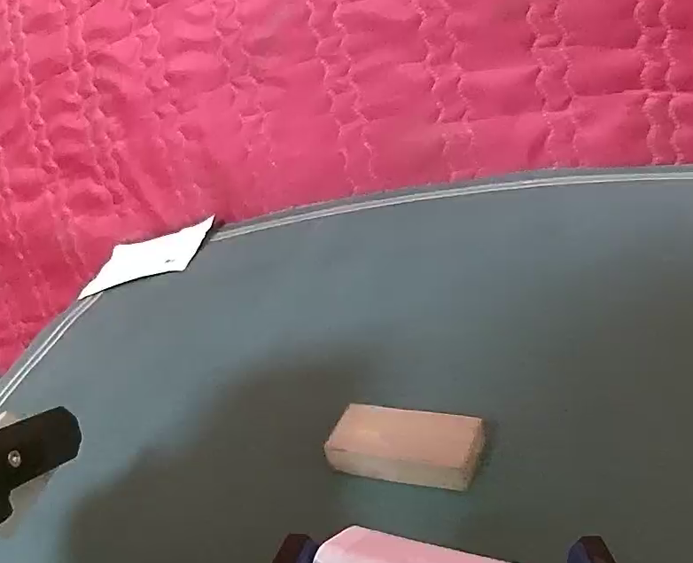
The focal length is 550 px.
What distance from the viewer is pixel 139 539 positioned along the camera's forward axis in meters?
0.213

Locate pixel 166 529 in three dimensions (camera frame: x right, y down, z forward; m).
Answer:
(-0.083, 0.103, 0.214)

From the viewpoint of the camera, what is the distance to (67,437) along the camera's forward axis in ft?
0.557

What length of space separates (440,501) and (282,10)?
48.9 centimetres

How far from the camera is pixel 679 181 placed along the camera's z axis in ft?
1.364

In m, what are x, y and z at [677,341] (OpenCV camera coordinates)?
(0.161, 0.024, 0.232)

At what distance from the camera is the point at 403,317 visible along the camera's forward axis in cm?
31.7

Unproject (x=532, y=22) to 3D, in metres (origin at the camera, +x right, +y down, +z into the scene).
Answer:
(0.157, -0.250, 0.450)

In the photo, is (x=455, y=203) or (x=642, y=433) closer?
(x=642, y=433)

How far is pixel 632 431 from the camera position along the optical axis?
0.625ft

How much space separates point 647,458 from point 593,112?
0.391 m

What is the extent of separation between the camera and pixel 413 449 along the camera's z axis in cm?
19.7

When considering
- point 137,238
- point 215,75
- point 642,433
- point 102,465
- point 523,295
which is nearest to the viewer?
point 642,433

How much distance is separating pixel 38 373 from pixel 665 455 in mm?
465

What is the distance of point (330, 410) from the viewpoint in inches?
10.16

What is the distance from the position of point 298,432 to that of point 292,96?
39.1 centimetres

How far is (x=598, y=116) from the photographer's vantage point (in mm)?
467

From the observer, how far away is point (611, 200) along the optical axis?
1.324 feet

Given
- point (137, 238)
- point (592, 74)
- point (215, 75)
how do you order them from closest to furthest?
point (592, 74) → point (215, 75) → point (137, 238)

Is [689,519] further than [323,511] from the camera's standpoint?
No

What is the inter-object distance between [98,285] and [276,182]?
0.223 meters

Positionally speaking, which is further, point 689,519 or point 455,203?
point 455,203

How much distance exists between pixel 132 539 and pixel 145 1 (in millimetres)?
552
